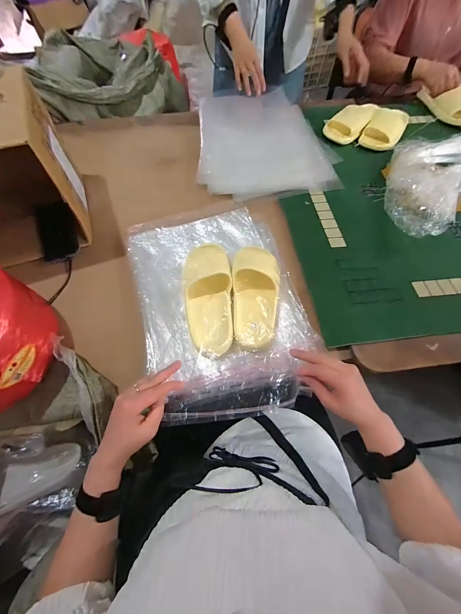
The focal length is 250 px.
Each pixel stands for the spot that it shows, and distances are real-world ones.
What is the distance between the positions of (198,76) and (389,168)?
7.220 ft

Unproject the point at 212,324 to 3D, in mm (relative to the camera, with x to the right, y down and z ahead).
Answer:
(-32, 31, 434)

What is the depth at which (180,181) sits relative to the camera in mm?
717

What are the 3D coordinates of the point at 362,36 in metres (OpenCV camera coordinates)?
(0.509, -1.041, 0.949)

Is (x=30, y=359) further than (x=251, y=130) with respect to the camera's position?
No

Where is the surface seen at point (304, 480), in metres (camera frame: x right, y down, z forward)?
(0.128, 0.299, 0.424)

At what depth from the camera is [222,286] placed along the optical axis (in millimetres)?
495

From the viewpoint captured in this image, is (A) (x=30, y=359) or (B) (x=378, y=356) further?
(B) (x=378, y=356)

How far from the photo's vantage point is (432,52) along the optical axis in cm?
97.5

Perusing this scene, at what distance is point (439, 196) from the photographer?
2.010 feet

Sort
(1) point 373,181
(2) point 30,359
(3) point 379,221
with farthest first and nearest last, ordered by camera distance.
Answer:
(1) point 373,181
(3) point 379,221
(2) point 30,359

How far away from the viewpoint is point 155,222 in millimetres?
643

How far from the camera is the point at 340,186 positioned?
70.7 centimetres

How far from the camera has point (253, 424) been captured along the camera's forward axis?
0.534 m

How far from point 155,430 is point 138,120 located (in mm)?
1048

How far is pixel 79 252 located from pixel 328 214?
2.086 ft

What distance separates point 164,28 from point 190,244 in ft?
8.080

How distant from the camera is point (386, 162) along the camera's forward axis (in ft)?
2.536

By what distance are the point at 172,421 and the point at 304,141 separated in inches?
32.97

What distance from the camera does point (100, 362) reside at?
483mm

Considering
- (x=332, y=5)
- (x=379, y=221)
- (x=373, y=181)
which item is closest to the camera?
(x=379, y=221)

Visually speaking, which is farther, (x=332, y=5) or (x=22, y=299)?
(x=332, y=5)

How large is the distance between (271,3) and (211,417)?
4.152 ft
